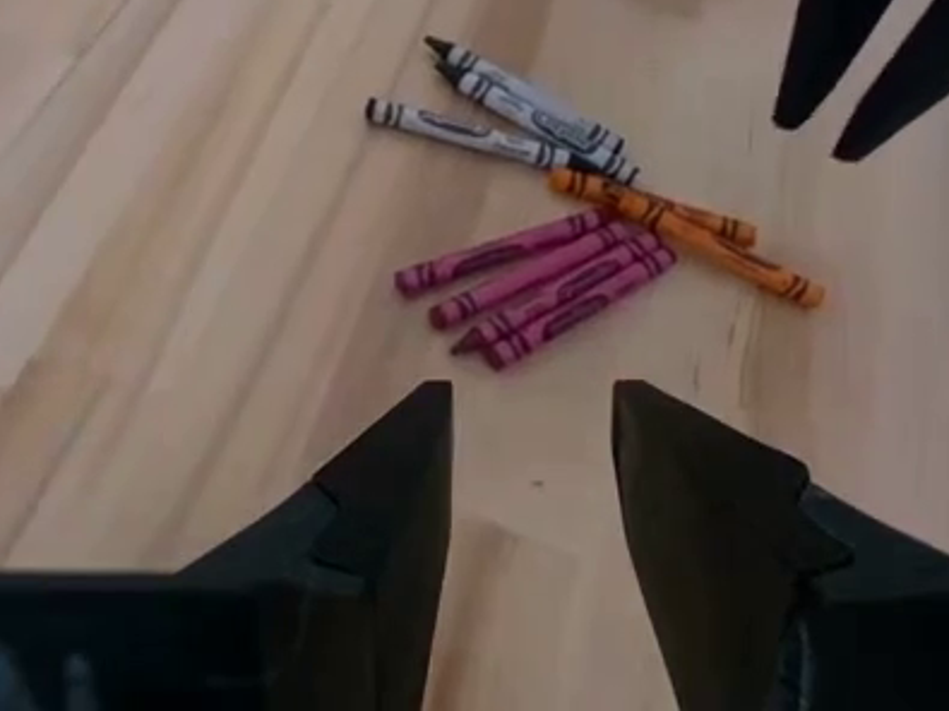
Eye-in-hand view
Prompt: In the horizontal range covered by the pink crayon near (500, 289) and the orange crayon near (645, 210), is the pink crayon near (500, 289) at the left or right end? Return JSON.
Response: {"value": "left"}

Prompt: Does a push to the left in the image carry the orange crayon near (645, 210) toward or away from the pink crayon near (500, 289)? Return JSON.
Response: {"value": "toward"}

